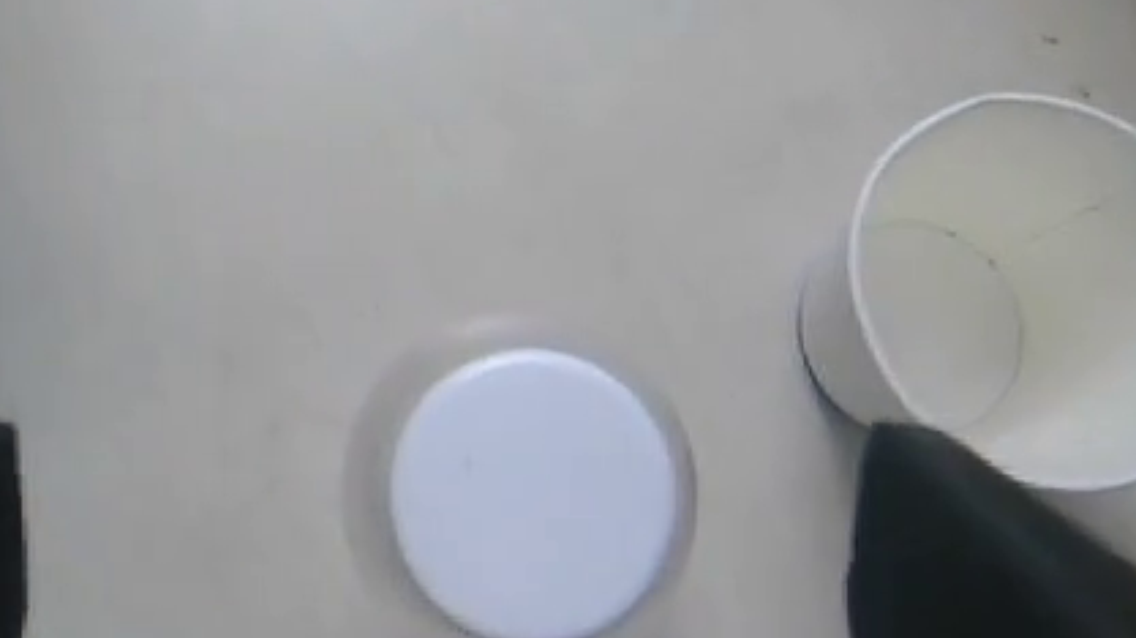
### Judging by the image, how wide do you think the white cap at (532, 494) is? Write numbers in words.
four centimetres

### The white cap at (532, 494) and the white paper cup at (1047, 293): which is further from the camera?
the white paper cup

